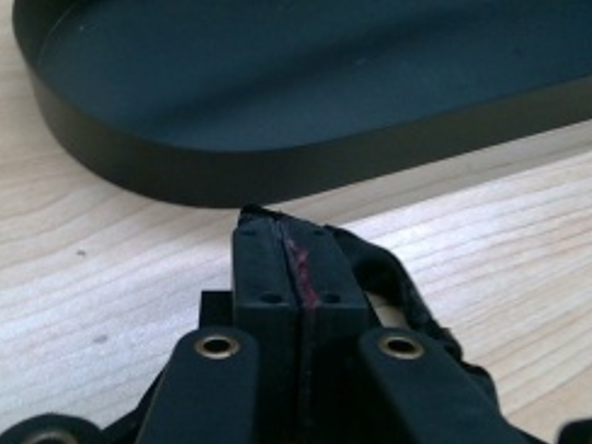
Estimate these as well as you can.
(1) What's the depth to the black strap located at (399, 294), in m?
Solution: 0.169 meters
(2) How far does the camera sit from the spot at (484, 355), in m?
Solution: 0.165 meters
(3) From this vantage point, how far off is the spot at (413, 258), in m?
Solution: 0.180 meters
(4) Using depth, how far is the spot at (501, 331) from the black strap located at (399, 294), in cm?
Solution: 3.3 centimeters
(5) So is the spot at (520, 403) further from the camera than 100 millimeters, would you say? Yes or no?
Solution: yes
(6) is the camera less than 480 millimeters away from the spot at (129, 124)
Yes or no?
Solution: yes
